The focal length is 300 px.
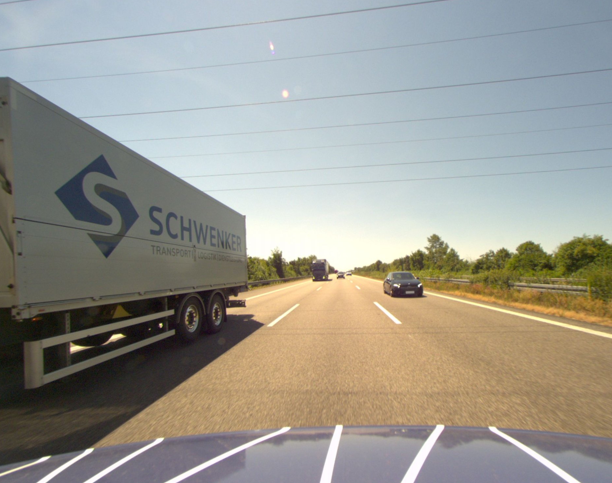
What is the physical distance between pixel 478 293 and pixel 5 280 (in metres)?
18.0

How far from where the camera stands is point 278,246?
65716 mm

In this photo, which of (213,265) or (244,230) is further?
(244,230)

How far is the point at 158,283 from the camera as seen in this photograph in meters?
5.61

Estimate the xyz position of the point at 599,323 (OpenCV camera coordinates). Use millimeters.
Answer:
(7972, 2188, 7049)

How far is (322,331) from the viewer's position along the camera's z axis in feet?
26.6

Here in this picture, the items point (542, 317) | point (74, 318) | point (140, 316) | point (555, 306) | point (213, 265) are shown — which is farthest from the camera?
point (555, 306)

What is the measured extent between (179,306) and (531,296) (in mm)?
12469

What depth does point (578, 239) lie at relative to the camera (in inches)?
1354

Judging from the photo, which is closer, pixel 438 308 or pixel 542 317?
pixel 542 317

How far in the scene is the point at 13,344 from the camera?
379 centimetres

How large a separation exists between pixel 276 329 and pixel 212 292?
2168mm

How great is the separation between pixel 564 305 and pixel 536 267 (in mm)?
42247

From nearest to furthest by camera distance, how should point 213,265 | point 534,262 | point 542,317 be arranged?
point 213,265, point 542,317, point 534,262

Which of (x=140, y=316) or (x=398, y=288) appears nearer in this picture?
(x=140, y=316)

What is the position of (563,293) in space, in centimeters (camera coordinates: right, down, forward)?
(941, 186, 976)

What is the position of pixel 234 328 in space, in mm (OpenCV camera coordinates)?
(-2197, 2719, 9322)

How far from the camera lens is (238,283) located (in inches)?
379

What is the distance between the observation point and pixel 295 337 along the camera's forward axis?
24.8ft

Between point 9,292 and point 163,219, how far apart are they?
2615 millimetres

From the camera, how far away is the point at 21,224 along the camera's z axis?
3589 millimetres

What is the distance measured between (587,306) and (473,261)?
62.3 metres

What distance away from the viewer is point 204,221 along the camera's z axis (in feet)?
25.0
